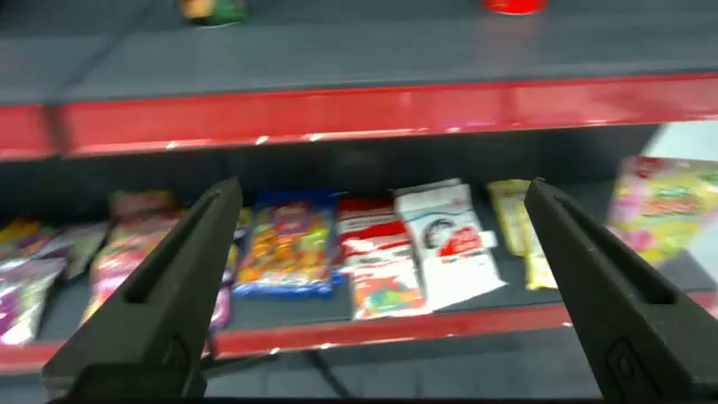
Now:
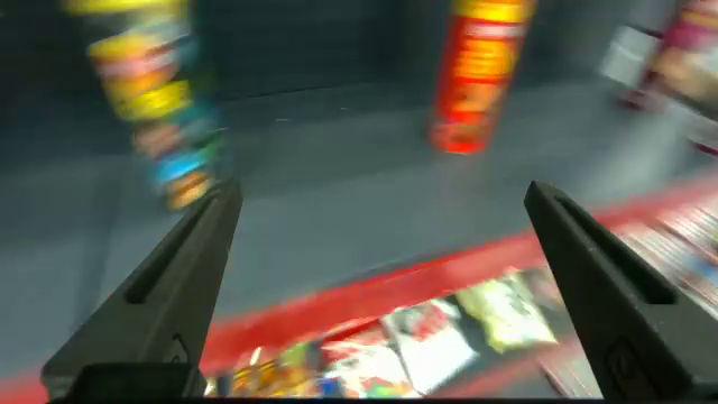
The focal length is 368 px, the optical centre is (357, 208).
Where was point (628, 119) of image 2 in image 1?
out of view
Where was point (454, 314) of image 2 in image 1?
[489, 242]
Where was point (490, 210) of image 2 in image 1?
[515, 56]
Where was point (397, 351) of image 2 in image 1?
[418, 264]
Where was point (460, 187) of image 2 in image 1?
[489, 37]
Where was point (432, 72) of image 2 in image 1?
out of view
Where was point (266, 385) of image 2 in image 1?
[279, 262]
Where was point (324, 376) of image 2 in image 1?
[337, 270]
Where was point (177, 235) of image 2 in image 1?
on the gripper
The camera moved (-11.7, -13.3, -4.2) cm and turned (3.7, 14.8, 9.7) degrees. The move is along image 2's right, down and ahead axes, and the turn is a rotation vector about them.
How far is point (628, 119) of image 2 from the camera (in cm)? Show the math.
In image 1: out of view, so can't triangulate
Depth by eye ≈ 59.2 cm
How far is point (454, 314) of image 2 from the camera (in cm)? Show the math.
In image 1: (489, 242)
Lens distortion: small
Without the rotation = (489, 242) rotated by (-3.7, -14.8, -9.7) degrees = (395, 250)
Parallax in y = 250 - 314 = -64 px
Pixels from centre = 250 - 208 = 42 px
Depth = (focal length * move down - pixels from centre * move ahead) / parallax = (368 * (-13.3) - 42 * (-4.2)) / (-64) = (-4894.4 - (-176.4)) / (-64) = -4718 / (-64) = 73.7 cm
